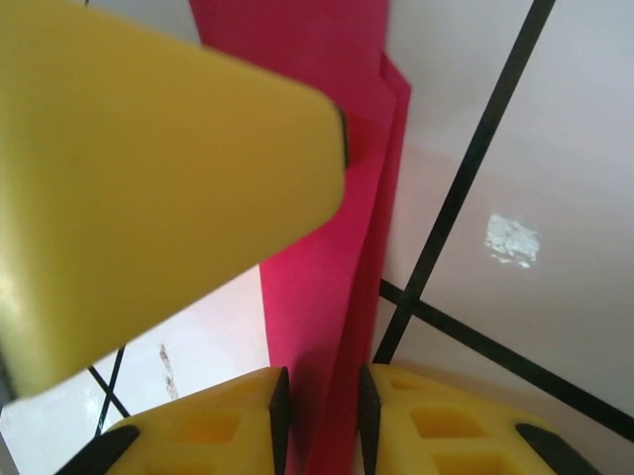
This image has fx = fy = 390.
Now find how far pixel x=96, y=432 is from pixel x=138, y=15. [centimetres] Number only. 17.9
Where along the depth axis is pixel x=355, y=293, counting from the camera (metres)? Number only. 0.096
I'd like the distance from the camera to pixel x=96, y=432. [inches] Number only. 6.7
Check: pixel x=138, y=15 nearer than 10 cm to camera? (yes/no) no
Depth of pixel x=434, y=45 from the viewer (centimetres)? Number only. 8.9
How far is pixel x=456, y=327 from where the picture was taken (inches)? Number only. 3.3
